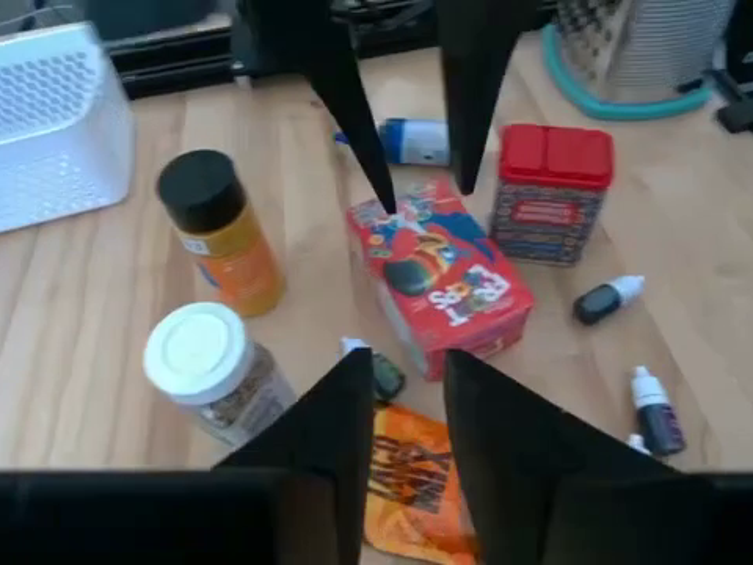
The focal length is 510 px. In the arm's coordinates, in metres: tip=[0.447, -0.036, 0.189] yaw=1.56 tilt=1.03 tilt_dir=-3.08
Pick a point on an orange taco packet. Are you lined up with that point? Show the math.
Orange taco packet: pixel (418, 526)
Spot straight below the gripper: (430, 560)
Gap right in the image ≈ -0.005 m
Gap up in the image ≈ 0.013 m
Image right, in the arm's axes = (cos(yaw), sin(yaw)) = (cos(1.56), sin(1.56)) = (0.011, 1.000)
Image up, in the arm's axes = (-sin(yaw), cos(yaw)) = (-1.000, 0.011)
Move = gap right × image right + gap up × image up = -0.005 × (0.011, 1.000) + 0.013 × (-1.000, 0.011) = (-0.013, -0.005) m
New position = tip + move = (0.447, -0.036) + (-0.013, -0.005) = (0.434, -0.041) m
Length of the move = √((-0.013)² + (-0.005)²) = 0.014 m
Lined up (within 0.02 m)? 0.014 < 0.02, so yes
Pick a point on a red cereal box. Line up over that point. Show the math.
Red cereal box: pixel (457, 298)
Spot straight below the gripper: (430, 560)
Gap right in the image ≈ 0.026 m
Gap up in the image ≈ 0.120 m
Image right, in the arm's axes = (cos(yaw), sin(yaw)) = (cos(1.56), sin(1.56)) = (0.011, 1.000)
Image up, in the arm's axes = (-sin(yaw), cos(yaw)) = (-1.000, 0.011)
Move = gap right × image right + gap up × image up = 0.026 × (0.011, 1.000) + 0.120 × (-1.000, 0.011) = (-0.120, 0.027) m
New position = tip + move = (0.447, -0.036) + (-0.120, 0.027) = (0.327, -0.009) m
Length of the move = √((-0.120)² + 0.027²) = 0.123 m
Lined up to begin with (within 0.02 m)? 0.123 ≥ 0.02, so no
